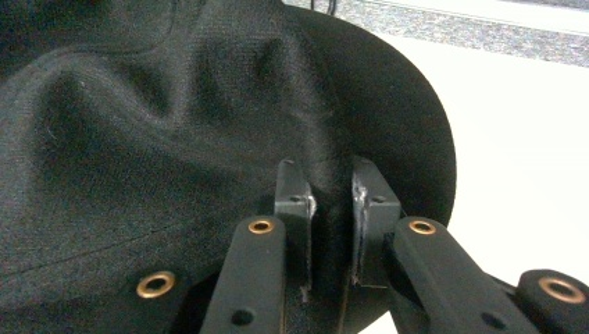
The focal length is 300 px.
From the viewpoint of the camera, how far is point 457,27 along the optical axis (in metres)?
1.043

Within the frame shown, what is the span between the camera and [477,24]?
102.4cm

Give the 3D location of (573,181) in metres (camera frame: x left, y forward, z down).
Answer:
(-0.284, 0.304, 0.014)

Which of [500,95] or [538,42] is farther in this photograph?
[538,42]

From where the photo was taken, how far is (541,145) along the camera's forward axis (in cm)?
32.3

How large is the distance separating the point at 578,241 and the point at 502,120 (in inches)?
5.55

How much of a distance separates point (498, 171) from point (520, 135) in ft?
0.160

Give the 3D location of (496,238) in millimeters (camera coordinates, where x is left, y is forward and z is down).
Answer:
(-211, 310, 73)

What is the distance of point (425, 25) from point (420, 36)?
0.157 ft

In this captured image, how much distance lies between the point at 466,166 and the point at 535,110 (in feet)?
0.325

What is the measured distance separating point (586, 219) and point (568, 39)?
94.9 cm

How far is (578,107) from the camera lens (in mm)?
324

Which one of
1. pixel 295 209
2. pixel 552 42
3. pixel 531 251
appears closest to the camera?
pixel 295 209

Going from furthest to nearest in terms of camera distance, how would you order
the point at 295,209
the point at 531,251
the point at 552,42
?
the point at 552,42, the point at 531,251, the point at 295,209

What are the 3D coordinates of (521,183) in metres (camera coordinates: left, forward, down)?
(-0.243, 0.318, 0.016)

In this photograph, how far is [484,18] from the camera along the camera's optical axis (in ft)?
3.347

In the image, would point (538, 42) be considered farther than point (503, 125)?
Yes

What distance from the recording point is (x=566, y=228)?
0.294m

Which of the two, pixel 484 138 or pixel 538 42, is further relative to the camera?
pixel 538 42

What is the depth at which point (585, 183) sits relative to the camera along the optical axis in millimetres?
300

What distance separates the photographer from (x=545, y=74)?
0.346 m

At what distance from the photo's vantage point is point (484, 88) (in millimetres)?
361
